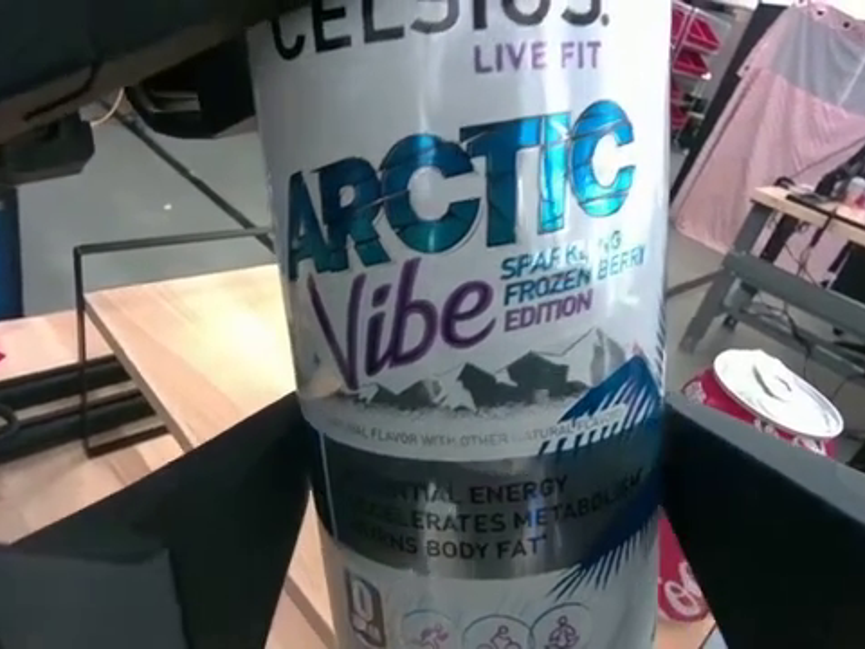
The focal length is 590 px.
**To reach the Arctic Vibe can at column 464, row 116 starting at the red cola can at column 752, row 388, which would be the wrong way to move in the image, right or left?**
right

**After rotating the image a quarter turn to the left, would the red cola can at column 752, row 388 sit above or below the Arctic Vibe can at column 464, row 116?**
above

